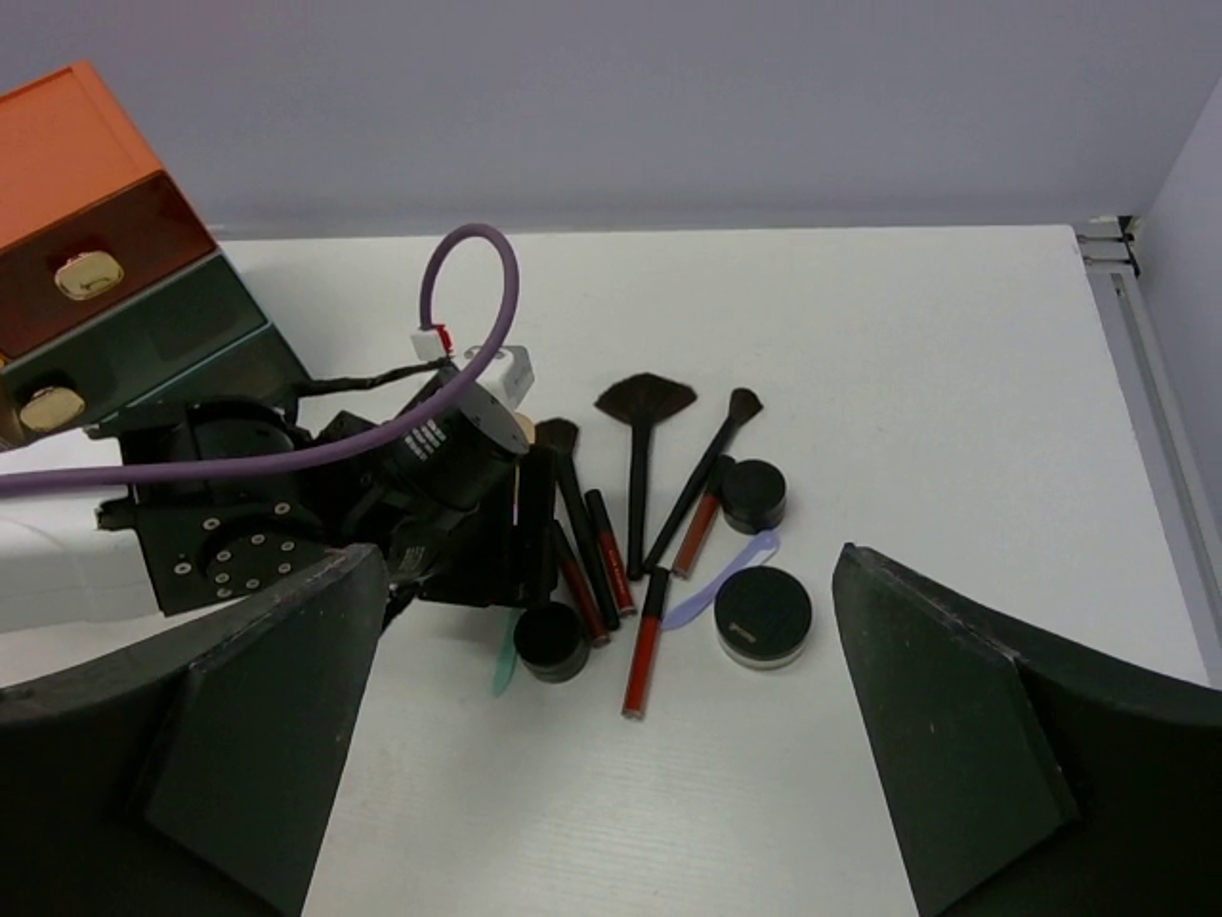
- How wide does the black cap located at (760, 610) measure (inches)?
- It measures about 2.4 in.
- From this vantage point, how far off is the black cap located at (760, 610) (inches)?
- Estimated at 18.8 in.
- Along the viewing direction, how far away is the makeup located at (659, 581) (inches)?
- Roughly 20.5 in.
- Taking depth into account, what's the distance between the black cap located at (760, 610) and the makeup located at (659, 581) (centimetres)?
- approx 7.6 cm
